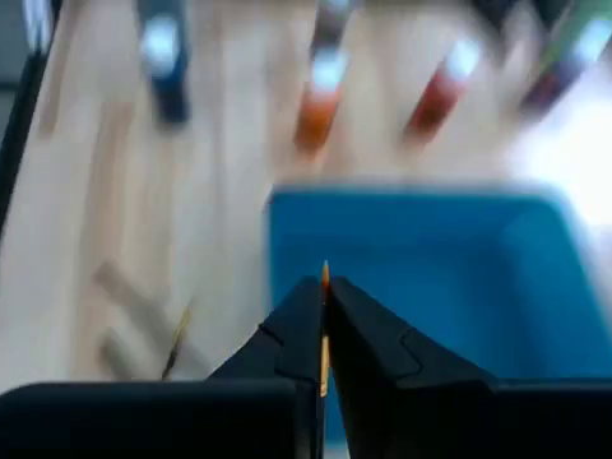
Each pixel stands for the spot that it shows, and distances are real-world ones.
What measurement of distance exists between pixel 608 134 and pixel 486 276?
0.27m

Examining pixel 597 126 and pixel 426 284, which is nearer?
pixel 426 284

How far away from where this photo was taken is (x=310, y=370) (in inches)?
2.42

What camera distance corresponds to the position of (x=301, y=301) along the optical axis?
0.09 m

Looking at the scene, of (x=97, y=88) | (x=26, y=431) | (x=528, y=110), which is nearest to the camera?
(x=26, y=431)

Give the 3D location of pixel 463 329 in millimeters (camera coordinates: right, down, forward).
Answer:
(135, 86, 361)

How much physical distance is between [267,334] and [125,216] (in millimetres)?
324

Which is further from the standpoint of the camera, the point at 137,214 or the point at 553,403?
the point at 137,214

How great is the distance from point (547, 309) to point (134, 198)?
0.38 meters

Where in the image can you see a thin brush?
(325, 277)

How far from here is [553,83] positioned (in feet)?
1.47

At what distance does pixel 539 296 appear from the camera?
1.216 ft

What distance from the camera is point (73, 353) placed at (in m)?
0.30

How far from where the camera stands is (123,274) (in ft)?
1.10

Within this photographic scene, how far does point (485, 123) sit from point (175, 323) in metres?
0.39

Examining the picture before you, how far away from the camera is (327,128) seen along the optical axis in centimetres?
39.7

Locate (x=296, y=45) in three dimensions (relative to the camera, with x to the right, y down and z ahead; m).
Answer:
(-0.012, -0.217, 0.484)

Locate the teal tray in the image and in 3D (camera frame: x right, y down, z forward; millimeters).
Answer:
(435, 255), at (119, 24, 388)

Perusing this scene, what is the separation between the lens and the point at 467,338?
1.174 feet
